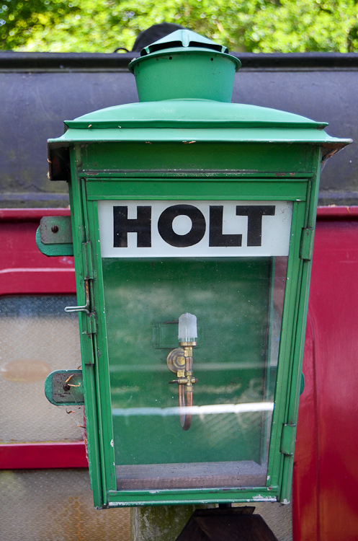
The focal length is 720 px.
the glass panel at (215, 365) - width ... 0.29 metres
spatial distance the glass panel at (215, 365) to the brass pipe at (183, 380) ... 0.07 metres
distance camera to the brass pipe at (183, 380) ... 1.28 metres
the green chimney cap at (184, 68) length ... 0.18 metres
point-to-point distance the white sign panel at (193, 229)–the green chimney cap at (184, 68) ... 0.28 metres
larger physical object the brass pipe at (183, 380) or the white sign panel at (193, 229) ... the white sign panel
